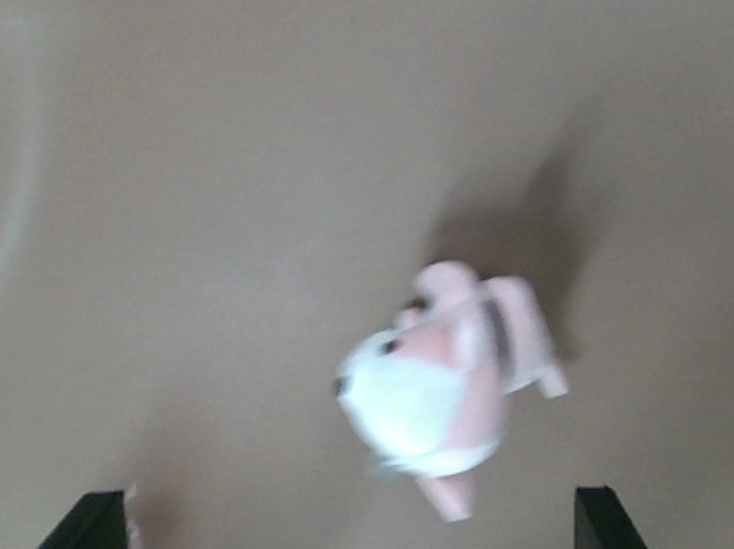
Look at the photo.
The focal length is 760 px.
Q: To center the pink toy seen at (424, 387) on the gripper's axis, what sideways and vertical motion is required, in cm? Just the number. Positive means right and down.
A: [2.9, 8.4]
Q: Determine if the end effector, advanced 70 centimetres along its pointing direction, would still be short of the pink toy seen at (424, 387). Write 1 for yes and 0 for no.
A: 0
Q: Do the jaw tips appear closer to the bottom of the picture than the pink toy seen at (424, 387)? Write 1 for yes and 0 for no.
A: 1
